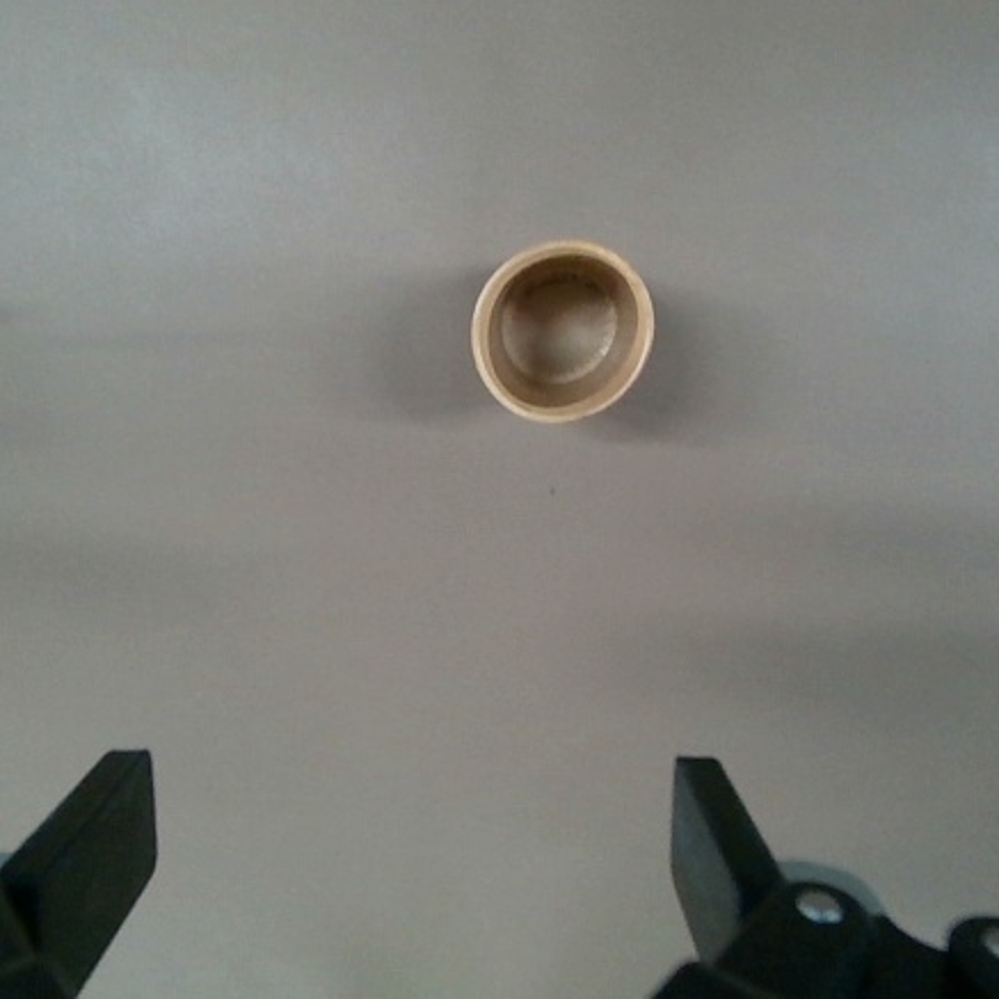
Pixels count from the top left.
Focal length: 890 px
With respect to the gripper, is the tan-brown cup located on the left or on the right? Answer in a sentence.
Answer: The lateral correction needed for the tan-brown cup is to the right.
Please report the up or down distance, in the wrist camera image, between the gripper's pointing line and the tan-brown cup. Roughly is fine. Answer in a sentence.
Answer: The TCP, moving up or down in the tool frame to center on the tan-brown cup, needs to go 10 cm up.
